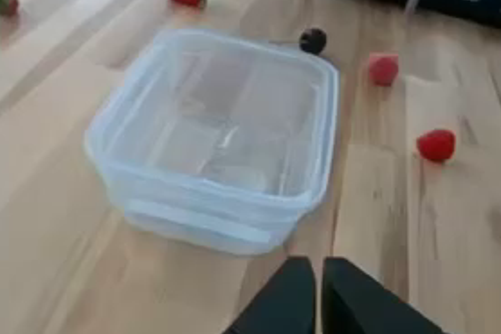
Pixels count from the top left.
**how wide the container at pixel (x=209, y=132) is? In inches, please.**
4.8 inches

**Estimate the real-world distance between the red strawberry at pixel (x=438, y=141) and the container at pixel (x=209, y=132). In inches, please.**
6.5 inches

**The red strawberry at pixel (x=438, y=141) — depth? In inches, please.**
16.8 inches

